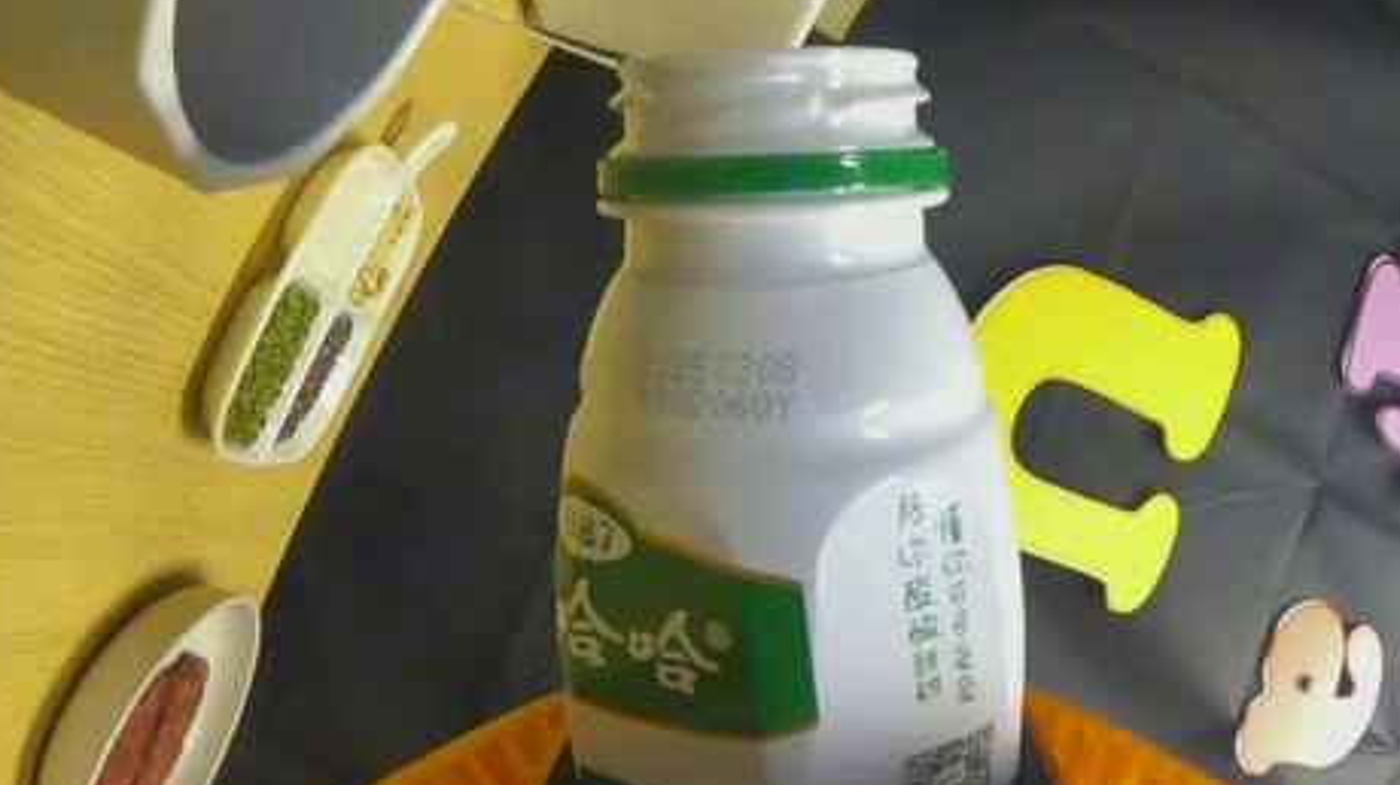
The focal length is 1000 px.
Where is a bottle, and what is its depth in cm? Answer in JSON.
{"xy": [783, 576], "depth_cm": 9.4}
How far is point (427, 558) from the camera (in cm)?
73.4
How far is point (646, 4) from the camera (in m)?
0.504
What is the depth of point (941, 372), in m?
0.103
